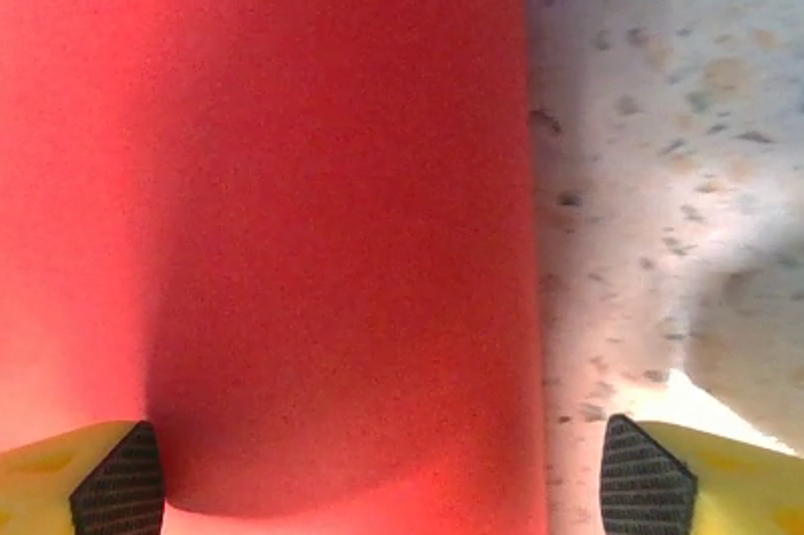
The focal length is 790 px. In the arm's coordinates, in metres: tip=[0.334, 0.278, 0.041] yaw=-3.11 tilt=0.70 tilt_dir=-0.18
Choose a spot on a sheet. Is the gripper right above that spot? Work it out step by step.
Sheet: pixel (228, 79)
Spot straight below the gripper: (382, 459)
Offset right in the image ≈ -0.015 m
Offset up in the image ≈ 0.044 m
Image right, in the arm's axes = (cos(yaw), sin(yaw)) = (cos(-3.11), sin(-3.11)) = (-1.000, -0.032)
Image up, in the arm's axes = (-sin(yaw), cos(yaw)) = (0.032, -1.000)
Move = offset right × image right + offset up × image up = -0.015 × (-1.000, -0.032) + 0.044 × (0.032, -1.000) = (0.016, -0.044) m
New position = tip + move = (0.334, 0.278) + (0.016, -0.044) = (0.350, 0.234) m
Distance to move = √(0.016² + (-0.044)²) = 0.047 m
Lined up (within 0.02 m)? 0.047 ≥ 0.02, so no
